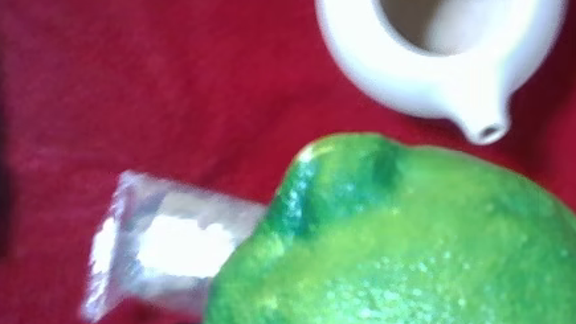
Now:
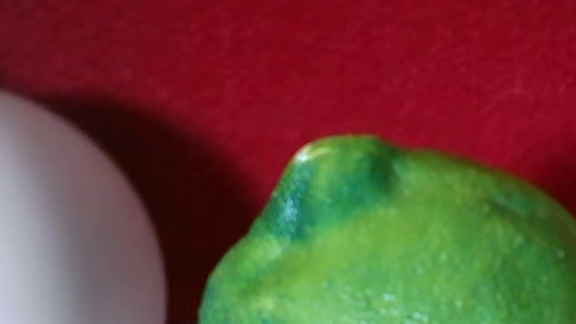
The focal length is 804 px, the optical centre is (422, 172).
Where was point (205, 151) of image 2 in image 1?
out of view
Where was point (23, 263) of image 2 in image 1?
out of view
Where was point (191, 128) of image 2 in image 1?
out of view
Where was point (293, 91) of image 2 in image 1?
out of view
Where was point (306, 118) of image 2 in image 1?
out of view
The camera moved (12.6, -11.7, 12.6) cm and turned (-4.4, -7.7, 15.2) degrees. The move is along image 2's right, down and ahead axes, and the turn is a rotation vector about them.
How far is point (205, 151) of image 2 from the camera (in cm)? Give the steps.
Match in image 1: out of view, so can't triangulate
Estimated depth ≈ 17.8 cm
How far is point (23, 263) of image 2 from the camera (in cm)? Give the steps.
Match in image 1: out of view, so can't triangulate
Estimated depth ≈ 13.5 cm
